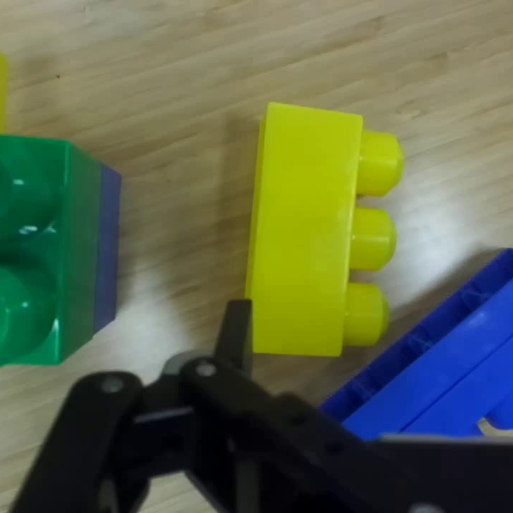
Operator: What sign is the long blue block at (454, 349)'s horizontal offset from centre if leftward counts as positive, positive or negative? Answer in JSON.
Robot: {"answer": "negative"}
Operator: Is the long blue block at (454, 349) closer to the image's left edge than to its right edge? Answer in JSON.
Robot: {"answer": "no"}
